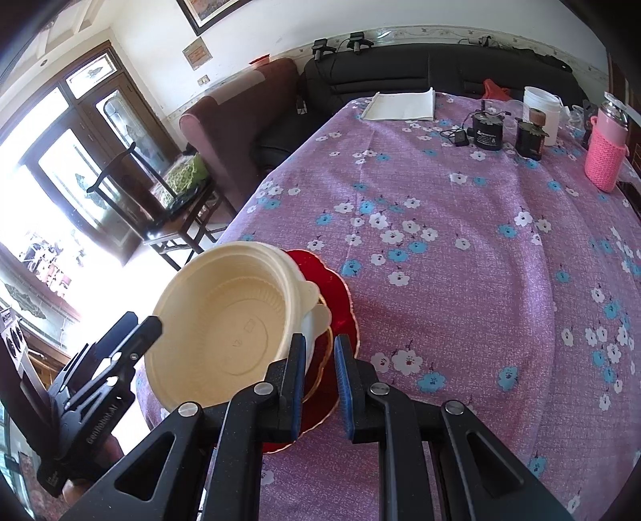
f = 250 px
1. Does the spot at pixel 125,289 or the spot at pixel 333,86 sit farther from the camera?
The spot at pixel 125,289 is deeper.
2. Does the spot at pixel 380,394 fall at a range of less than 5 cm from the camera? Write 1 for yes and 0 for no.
0
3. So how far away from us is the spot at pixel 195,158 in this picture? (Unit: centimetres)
Close to 121 cm.
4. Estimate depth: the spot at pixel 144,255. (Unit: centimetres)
Close to 216 cm.
